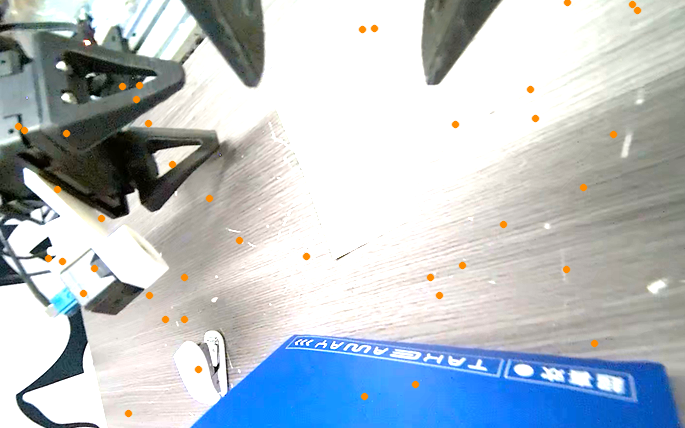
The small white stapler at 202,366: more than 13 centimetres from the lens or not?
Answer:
Yes
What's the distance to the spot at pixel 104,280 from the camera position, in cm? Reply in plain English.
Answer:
The camera is 19.0 centimetres from the spot at pixel 104,280.
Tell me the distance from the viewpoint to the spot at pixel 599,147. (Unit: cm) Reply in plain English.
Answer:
That's 14.2 centimetres.
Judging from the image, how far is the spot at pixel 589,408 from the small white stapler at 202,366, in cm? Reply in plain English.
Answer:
Somewhere around 28.7 centimetres.
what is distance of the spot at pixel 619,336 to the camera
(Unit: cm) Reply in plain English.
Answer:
About 13.7 centimetres.
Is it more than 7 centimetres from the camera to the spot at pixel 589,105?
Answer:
Yes
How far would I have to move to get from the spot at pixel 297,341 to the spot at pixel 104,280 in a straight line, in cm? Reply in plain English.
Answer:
Somewhere around 11.9 centimetres.
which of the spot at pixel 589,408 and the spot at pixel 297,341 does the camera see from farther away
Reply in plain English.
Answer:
The spot at pixel 297,341.
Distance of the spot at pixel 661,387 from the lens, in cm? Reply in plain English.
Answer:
The spot at pixel 661,387 sits about 10.9 centimetres away.
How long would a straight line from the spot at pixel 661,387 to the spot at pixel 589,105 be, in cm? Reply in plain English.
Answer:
Approximately 10.9 centimetres.
